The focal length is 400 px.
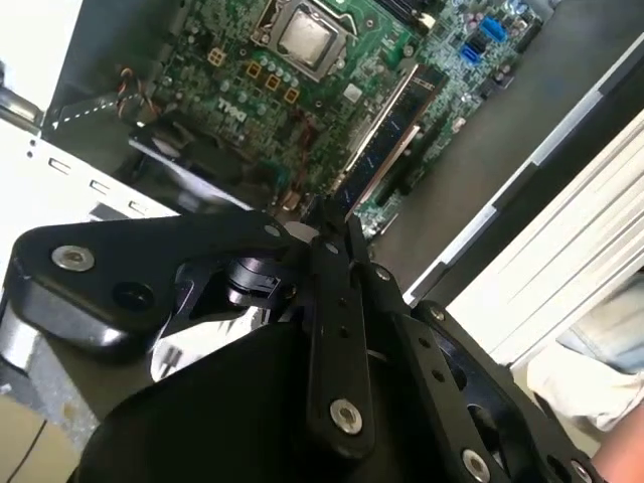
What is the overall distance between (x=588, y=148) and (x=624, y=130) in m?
0.019

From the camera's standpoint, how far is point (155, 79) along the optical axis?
340 millimetres

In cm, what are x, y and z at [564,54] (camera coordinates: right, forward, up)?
(17.4, 28.2, 13.3)

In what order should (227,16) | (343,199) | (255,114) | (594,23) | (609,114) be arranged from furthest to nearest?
1. (255,114)
2. (227,16)
3. (594,23)
4. (609,114)
5. (343,199)

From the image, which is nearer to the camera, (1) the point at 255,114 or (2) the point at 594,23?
(2) the point at 594,23

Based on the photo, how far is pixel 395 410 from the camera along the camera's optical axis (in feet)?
0.254

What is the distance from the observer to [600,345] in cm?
72.2

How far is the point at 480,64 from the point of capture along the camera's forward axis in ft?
1.106

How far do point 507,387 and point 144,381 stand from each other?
8.0cm

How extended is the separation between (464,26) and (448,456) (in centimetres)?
34.9

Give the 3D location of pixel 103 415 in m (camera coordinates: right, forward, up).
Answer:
(-0.032, 0.058, -0.026)

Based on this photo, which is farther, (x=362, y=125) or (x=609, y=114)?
(x=362, y=125)

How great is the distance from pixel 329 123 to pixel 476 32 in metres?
0.141

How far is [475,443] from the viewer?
0.068 m

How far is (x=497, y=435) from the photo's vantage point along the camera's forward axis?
8.9 centimetres

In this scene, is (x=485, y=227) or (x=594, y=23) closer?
(x=485, y=227)

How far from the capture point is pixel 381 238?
0.401 meters

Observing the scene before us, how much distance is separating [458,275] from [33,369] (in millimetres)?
229

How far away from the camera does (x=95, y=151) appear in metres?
0.230

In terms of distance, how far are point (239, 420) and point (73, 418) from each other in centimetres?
2.6

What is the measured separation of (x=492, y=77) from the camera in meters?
0.338

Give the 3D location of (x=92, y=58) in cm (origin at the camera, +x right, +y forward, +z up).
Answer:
(-13.1, 22.6, 10.5)

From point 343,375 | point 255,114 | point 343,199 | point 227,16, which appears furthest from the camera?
point 255,114
